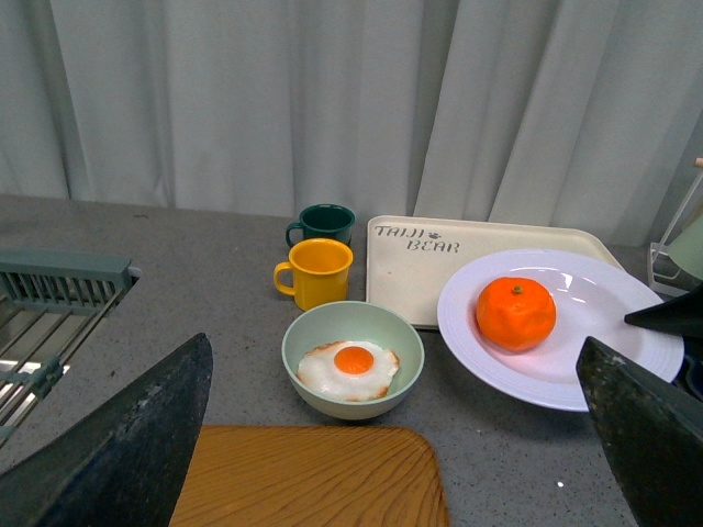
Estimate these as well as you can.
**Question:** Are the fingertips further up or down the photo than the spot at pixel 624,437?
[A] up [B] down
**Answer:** [A] up

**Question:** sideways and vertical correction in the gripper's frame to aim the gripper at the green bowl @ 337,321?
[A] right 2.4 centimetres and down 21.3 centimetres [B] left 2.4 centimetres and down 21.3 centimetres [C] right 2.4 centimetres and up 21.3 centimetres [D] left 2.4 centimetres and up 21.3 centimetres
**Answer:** [B] left 2.4 centimetres and down 21.3 centimetres

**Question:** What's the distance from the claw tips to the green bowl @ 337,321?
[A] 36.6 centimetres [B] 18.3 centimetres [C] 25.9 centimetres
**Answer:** [A] 36.6 centimetres

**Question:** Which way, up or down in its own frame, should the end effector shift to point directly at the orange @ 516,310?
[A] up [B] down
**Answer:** [B] down

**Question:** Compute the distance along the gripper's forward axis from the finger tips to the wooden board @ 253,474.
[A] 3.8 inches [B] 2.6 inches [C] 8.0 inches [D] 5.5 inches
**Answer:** [D] 5.5 inches

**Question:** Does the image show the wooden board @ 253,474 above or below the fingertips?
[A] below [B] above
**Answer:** [A] below

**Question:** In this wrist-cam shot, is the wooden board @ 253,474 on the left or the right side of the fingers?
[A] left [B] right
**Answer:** [A] left

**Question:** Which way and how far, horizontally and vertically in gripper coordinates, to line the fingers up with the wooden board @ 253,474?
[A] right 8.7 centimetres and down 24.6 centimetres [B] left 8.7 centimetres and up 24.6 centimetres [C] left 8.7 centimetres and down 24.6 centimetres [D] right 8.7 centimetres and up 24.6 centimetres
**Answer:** [C] left 8.7 centimetres and down 24.6 centimetres

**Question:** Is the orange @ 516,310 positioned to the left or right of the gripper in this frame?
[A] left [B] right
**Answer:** [B] right

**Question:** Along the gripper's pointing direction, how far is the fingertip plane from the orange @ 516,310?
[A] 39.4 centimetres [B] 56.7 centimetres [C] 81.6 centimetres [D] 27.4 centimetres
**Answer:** [D] 27.4 centimetres

